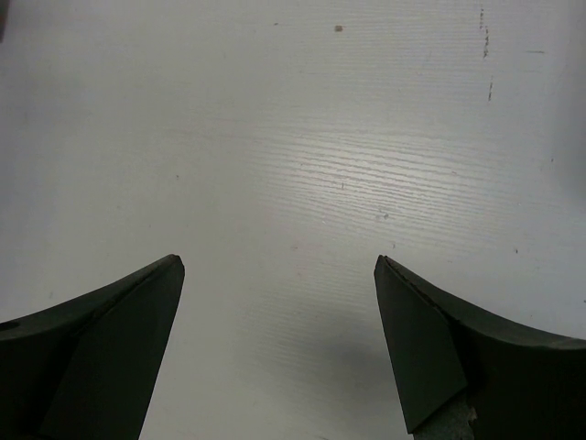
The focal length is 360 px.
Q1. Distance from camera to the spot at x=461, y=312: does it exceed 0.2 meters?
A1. no

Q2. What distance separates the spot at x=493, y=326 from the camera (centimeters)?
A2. 7.8 centimeters or so.

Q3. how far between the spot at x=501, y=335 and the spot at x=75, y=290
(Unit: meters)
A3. Estimated: 0.385 meters.

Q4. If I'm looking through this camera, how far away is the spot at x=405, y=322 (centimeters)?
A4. About 11.2 centimeters from the camera.

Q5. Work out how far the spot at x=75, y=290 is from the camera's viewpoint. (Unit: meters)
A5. I'd estimate 0.353 meters.

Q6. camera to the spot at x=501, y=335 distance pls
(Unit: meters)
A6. It's 0.071 meters away.

